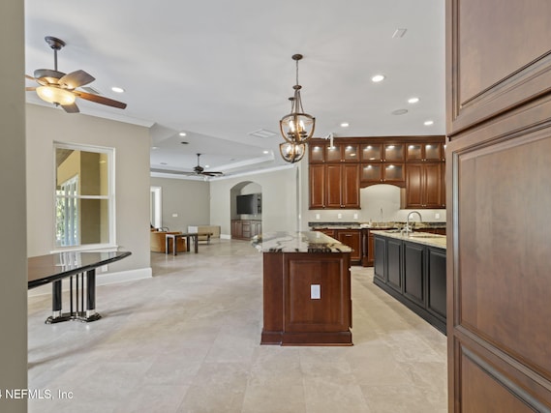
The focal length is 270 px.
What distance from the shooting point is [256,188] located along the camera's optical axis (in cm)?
1213

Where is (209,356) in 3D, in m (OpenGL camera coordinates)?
(-0.55, -1.26, -2.31)

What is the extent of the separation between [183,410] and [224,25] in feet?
9.81

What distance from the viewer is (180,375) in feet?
6.73

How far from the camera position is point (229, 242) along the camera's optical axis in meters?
11.0

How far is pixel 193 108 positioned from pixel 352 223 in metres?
4.17

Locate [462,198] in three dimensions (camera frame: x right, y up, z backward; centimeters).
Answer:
(61, 3, -90)

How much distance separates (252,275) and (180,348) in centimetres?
286

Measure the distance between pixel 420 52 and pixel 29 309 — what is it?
553 cm

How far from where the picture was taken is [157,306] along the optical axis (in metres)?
3.56

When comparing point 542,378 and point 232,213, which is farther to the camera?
point 232,213

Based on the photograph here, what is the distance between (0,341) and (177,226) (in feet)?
39.2

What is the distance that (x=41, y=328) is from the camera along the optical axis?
2.89 metres

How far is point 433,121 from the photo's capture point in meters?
5.16

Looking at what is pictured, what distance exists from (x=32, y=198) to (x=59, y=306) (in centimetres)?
183

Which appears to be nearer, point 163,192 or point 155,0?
point 155,0

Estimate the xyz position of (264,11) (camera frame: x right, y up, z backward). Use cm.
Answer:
(-9, 163, -228)

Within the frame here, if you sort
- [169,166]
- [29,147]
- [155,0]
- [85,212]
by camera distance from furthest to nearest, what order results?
[169,166], [85,212], [29,147], [155,0]

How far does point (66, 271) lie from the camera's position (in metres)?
2.22

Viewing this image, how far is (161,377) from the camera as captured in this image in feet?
6.67

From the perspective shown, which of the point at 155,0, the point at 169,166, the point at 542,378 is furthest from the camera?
the point at 169,166

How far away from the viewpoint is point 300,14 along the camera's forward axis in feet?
7.62
